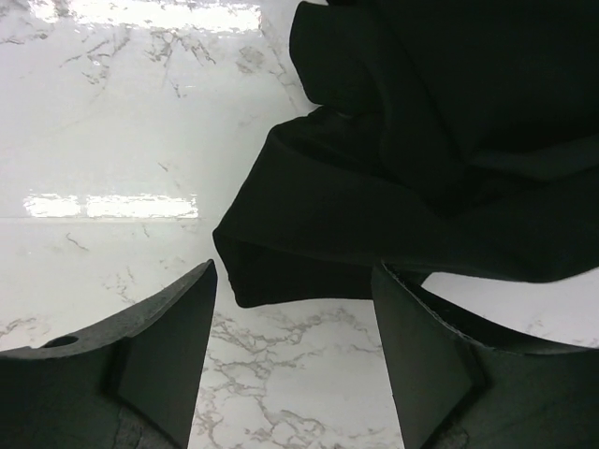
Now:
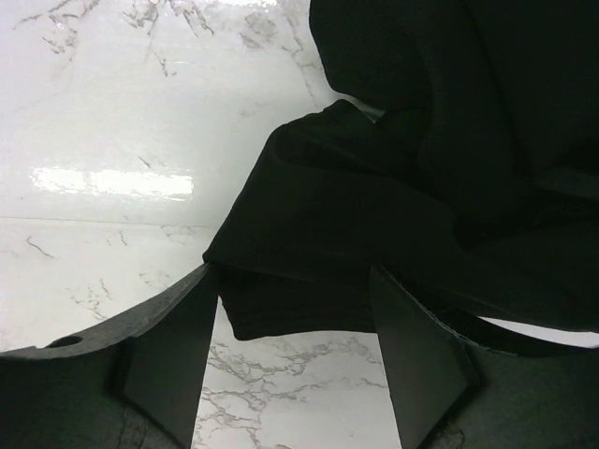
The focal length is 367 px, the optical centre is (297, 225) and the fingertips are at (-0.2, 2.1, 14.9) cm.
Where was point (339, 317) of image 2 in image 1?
[327, 286]
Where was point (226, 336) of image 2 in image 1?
[232, 310]
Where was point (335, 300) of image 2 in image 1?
[322, 271]
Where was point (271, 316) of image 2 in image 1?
[271, 288]
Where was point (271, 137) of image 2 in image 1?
[270, 133]
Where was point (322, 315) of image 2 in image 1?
[313, 285]
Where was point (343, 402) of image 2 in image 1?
[337, 368]
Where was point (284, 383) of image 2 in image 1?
[284, 353]
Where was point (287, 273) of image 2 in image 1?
[282, 248]
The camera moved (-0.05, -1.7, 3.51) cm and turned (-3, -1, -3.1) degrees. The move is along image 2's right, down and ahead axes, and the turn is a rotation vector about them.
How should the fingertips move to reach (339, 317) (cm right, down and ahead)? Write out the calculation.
Match in image 1: (327, 286)
Lens distortion: small
Without the rotation = (327, 286) rotated by (3, 1, 3.1) degrees = (330, 268)
Shift in y = 268 - 317 = -49 px
Pixels from centre = 268 - 225 = 43 px
Depth = (focal length * move down - pixels from centre * move ahead) / shift = (367 * (-1.7) - 43 * 3.51) / (-49) = (-623.9 - 150.93) / (-49) = -774.83 / (-49) = 15.8 cm
Right of the camera = (x - centre x) * depth / focal length = (339 - 297) * 15.8 / 367 = 1.8 cm
Down from the camera = (y - centre y) * depth / focal length = (317 - 225) * 15.8 / 367 = 4.0 cm
From the fingertips = (right, down, depth) - fingertips = (1.8, 4.0, 15.8) - (-0.2, 2.1, 14.9) = (2.0, 1.9, 0.9) cm
Would closing now pinch that exact spot? no
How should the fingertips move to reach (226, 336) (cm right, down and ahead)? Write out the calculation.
Match in image 1: (232, 310)
Lens distortion: small
Without the rotation = (232, 310) rotated by (3, 1, 3.1) degrees = (235, 286)
Shift in y = 286 - 336 = -50 px
Pixels from centre = 286 - 225 = 61 px
Depth = (focal length * move down - pixels from centre * move ahead) / shift = (367 * (-1.7) - 61 * 3.51) / (-50) = (-623.9 - 214.11) / (-50) = -838.01 / (-50) = 16.8 cm
Right of the camera = (x - centre x) * depth / focal length = (226 - 297) * 16.8 / 367 = -3.3 cm
Down from the camera = (y - centre y) * depth / focal length = (336 - 225) * 16.8 / 367 = 5.1 cm
From the fingertips = (right, down, depth) - fingertips = (-3.3, 5.1, 16.8) - (-0.2, 2.1, 14.9) = (-3.1, 3.0, 1.9) cm
Would closing now pinch that exact spot? no
